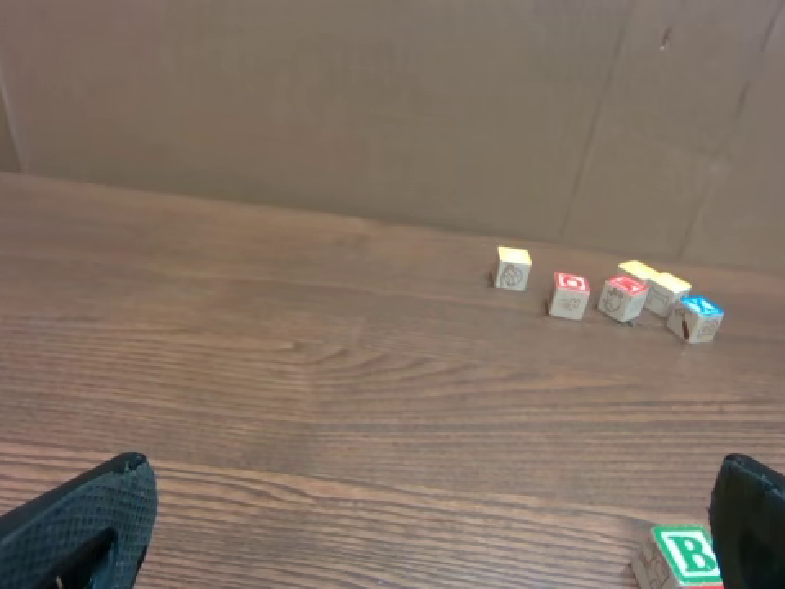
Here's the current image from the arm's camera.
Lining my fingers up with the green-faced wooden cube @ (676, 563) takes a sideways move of 12cm right.
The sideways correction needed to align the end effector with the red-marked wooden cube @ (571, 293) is 13cm right.
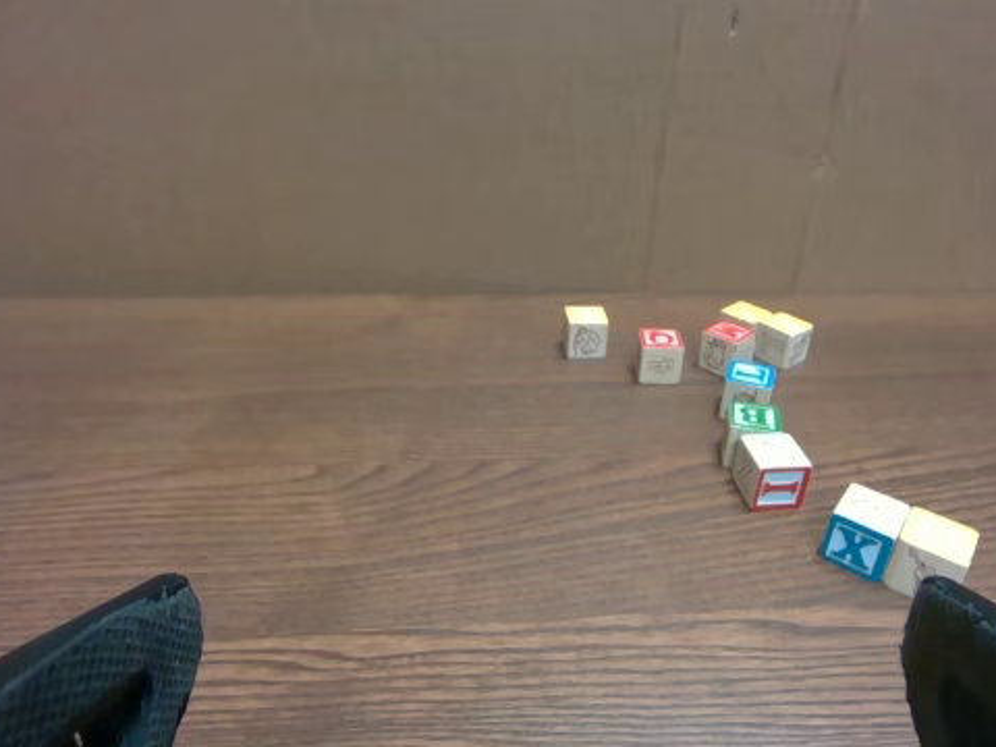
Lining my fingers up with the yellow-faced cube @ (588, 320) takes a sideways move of 3cm right.
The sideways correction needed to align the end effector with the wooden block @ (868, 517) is 16cm right.
